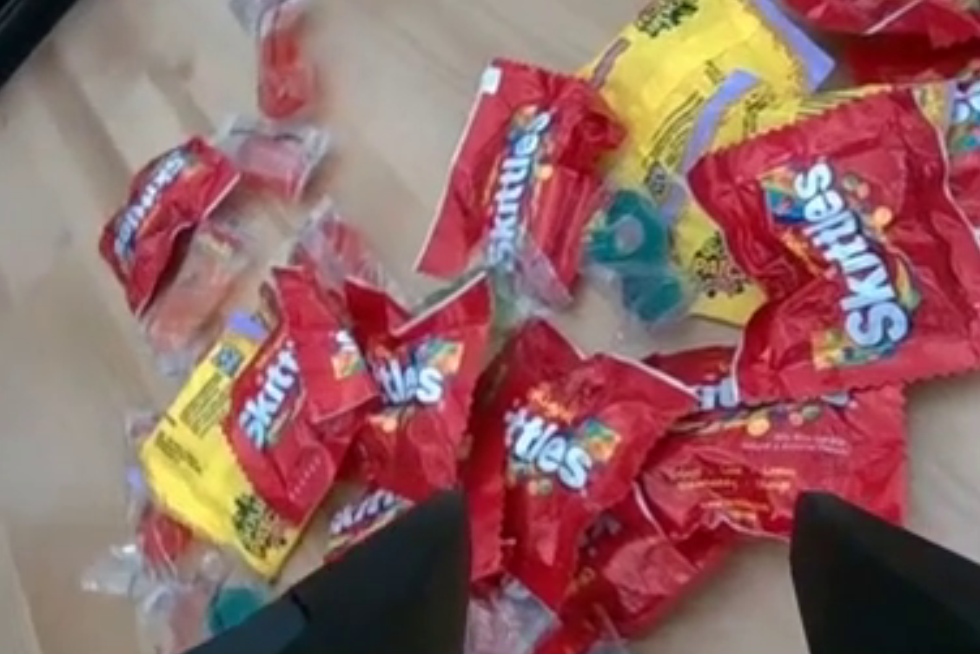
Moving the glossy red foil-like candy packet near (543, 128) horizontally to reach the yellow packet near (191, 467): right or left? left
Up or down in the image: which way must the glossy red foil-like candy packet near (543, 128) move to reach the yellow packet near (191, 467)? down
